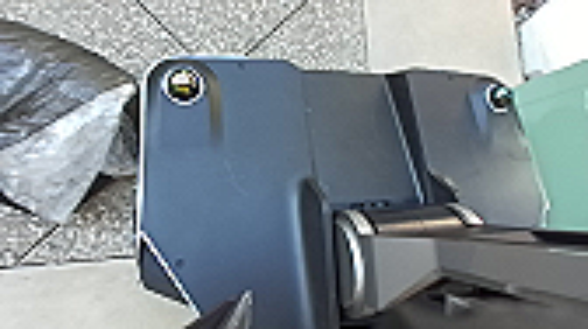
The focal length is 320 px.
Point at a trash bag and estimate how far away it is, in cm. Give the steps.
Pixel: (54, 166)
Opposite edges: (68, 43), (68, 215)
Size in the image = 215 - 43 = 172 px
Physical size ≈ 28.6 cm
Distance from the camera = focal length · physical size / size in the image = 320 · 28.6 / 172 = 53.2 cm
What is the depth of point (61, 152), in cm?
48.5
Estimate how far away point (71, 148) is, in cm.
49.3
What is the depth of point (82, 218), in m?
0.64
